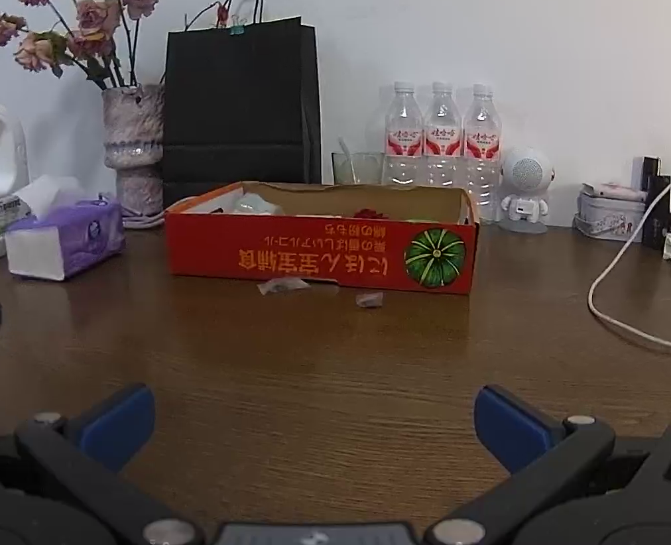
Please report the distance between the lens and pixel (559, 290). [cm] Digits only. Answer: 48.7
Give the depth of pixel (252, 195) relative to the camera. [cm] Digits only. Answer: 65.4
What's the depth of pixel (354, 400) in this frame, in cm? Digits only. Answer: 30.4
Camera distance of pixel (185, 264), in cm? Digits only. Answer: 51.5
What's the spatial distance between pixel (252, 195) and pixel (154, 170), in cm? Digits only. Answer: 28.8
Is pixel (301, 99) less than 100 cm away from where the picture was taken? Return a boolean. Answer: true
